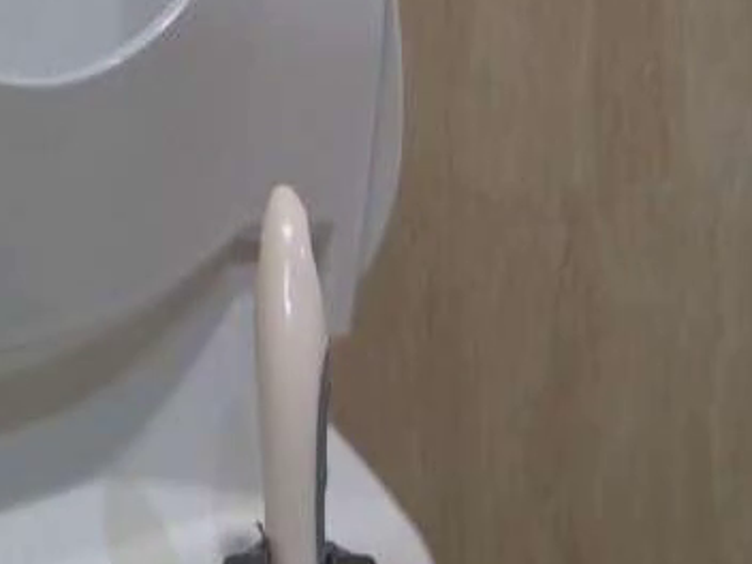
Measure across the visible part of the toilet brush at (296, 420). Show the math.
Real size ~ 1.9 cm
Edge pixels: (258, 422), (324, 419)
Apparent size = sqrt((324 - 258)**2 + (422 - 419)**2) = 66 px
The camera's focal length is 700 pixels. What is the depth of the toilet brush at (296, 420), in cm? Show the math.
Distance = focal length * real size / apparent size = 700 * 1.9 / 66 = 20.2 cm
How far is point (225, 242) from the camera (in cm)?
30.0
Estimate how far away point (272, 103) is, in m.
0.29
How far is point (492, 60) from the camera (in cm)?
57.8
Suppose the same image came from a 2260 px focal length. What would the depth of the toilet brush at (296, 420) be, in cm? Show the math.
Distance = focal length * real size / apparent size = 2260 * 1.9 / 66 = 65.1 cm
